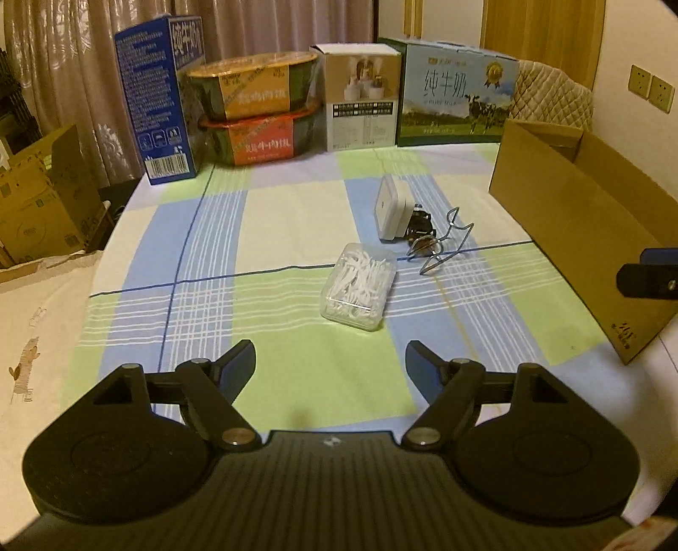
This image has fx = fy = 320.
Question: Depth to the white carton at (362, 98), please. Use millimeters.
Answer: 476 millimeters

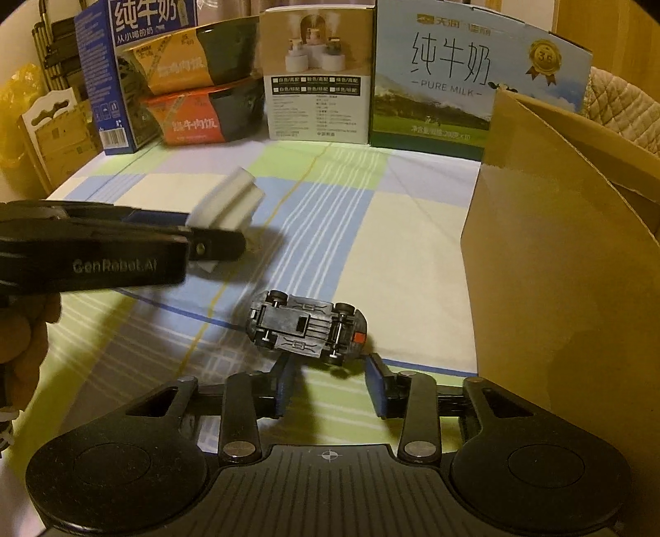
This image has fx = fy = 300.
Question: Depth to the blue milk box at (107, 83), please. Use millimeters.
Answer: 301 millimeters

